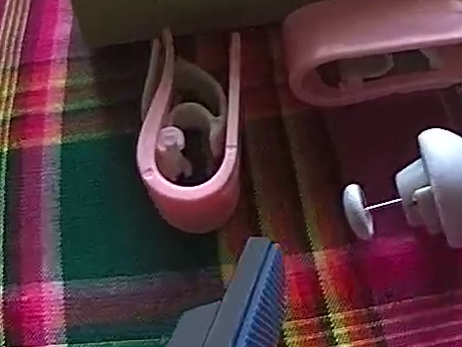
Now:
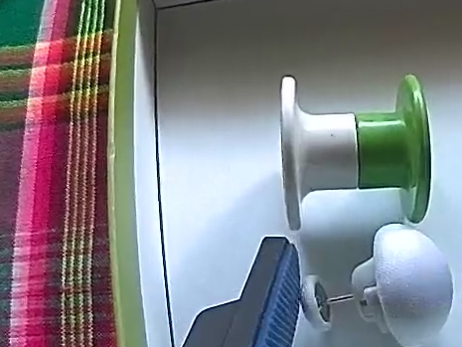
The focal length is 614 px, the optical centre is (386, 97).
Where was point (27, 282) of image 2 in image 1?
out of view
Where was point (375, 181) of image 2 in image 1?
out of view
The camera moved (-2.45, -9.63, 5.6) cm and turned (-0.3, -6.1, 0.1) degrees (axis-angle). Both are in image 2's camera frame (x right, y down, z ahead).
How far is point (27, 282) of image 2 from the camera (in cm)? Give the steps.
In image 1: out of view, so can't triangulate
Depth ≈ 12.9 cm
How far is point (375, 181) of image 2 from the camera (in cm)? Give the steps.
In image 1: out of view, so can't triangulate
Depth ≈ 12.9 cm
